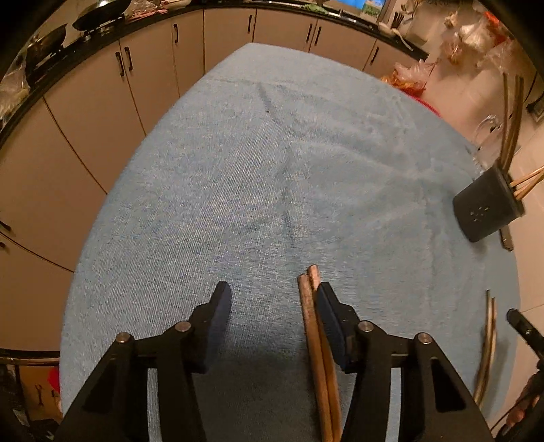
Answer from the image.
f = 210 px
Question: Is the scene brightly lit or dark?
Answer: Brightly lit

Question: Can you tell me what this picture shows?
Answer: Black gripper fingers reach over a table with a pair of thin wooden sticks lying on it, with a dark holder of sticks to the right and kitchen-style cabinets behind.

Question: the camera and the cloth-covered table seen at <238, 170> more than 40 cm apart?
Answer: No

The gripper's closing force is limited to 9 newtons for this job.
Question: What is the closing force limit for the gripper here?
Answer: The closing force is limited to 9 newtons.

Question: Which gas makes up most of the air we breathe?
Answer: Nitrogen

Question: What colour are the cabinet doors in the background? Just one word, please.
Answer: Beige

